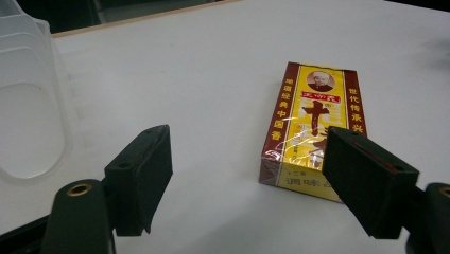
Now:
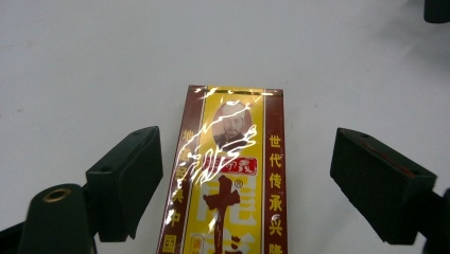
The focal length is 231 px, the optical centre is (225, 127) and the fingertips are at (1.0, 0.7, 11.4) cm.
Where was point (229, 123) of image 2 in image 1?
[318, 80]
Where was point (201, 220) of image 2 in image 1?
[301, 117]
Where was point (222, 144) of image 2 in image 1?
[314, 87]
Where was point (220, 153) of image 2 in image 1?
[313, 91]
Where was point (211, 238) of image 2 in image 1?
[309, 126]
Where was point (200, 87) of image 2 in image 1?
[296, 63]
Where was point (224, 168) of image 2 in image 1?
[316, 98]
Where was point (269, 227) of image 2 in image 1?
[352, 127]
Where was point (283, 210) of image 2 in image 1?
[362, 121]
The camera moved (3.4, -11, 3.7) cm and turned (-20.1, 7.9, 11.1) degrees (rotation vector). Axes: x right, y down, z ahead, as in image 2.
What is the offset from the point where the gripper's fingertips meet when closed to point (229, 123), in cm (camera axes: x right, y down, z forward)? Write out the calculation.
In image 1: (318, 80)
Lens distortion: small
Without the rotation = (318, 80) rotated by (20.1, -7.9, -11.1) degrees = (274, -27)
Parallax in y = -27 - 123 = -150 px
Pixels from centre = -27 - 127 = -154 px
Depth = (focal length · move down - pixels from centre · move ahead) / parallax = (231 · (-11) - (-154) · 3.7) / (-150) = (-2541 - (-569.8)) / (-150) = -1971.2 / (-150) = 13.1 cm
Right of the camera = (x - centre x) · depth / focal length = (229 - 225) · 13.1 / 231 = 0.2 cm
Down from the camera = (y - centre y) · depth / focal length = (123 - 127) · 13.1 / 231 = -0.2 cm
From the fingertips = (right, down, depth) - fingertips = (0.2, -0.2, 13.1) - (1.0, 0.7, 11.4) = (-0.8, -0.9, 1.7) cm
Between the fingers? no
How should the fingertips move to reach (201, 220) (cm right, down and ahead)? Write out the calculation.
In image 1: (301, 117)
Lens distortion: small
Without the rotation = (301, 117) rotated by (20.1, -7.9, -11.1) degrees = (260, 21)
Parallax in y = 21 - 220 = -199 px
Pixels from centre = 21 - 127 = -106 px
Depth = (focal length · move down - pixels from centre · move ahead) / parallax = (231 · (-11) - (-106) · 3.7) / (-199) = (-2541 - (-392.2)) / (-199) = -2148.8 / (-199) = 10.8 cm
Right of the camera = (x - centre x) · depth / focal length = (201 - 225) · 10.8 / 231 = -1.1 cm
Down from the camera = (y - centre y) · depth / focal length = (220 - 127) · 10.8 / 231 = 4.3 cm
From the fingertips = (right, down, depth) - fingertips = (-1.1, 4.3, 10.8) - (1.0, 0.7, 11.4) = (-2.1, 3.6, -0.6) cm
Between the fingers? no
